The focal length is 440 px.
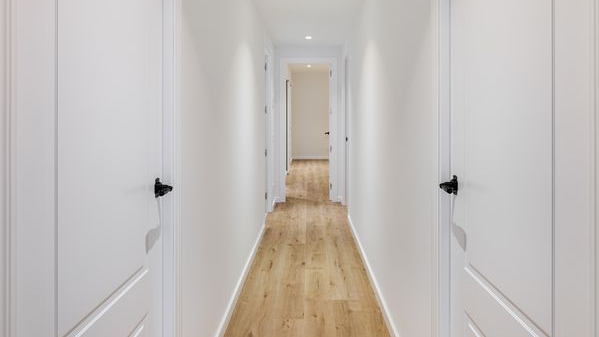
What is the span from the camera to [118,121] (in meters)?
1.15

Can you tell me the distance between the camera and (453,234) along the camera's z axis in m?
1.53

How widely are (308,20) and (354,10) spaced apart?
63 cm

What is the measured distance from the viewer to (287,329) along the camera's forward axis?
268 cm

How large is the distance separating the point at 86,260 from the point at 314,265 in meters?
3.10

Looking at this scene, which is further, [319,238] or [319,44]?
[319,44]

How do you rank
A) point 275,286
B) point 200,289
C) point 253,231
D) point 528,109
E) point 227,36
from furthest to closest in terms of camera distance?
point 253,231 > point 275,286 > point 227,36 > point 200,289 > point 528,109

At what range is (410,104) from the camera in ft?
6.76

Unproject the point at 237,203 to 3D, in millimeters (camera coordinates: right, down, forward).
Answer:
(-449, 254, 3217)

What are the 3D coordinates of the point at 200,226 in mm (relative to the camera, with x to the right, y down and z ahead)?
(-460, 270, 2062)

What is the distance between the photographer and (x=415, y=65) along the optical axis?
1934mm

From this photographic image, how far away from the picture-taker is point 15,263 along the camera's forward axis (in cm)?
71

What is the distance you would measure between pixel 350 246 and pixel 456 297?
120 inches

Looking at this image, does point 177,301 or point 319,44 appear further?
point 319,44

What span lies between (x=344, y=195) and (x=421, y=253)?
15.7ft

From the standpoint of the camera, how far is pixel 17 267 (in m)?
0.72

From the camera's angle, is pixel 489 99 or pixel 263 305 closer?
pixel 489 99

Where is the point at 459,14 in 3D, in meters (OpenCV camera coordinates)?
(0.52, -0.50, 1.45)

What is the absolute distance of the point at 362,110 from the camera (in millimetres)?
3971

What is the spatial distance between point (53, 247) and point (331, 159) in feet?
19.6

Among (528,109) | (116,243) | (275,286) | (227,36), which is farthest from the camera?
(275,286)

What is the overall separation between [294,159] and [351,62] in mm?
8058

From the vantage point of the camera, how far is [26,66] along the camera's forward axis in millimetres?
750
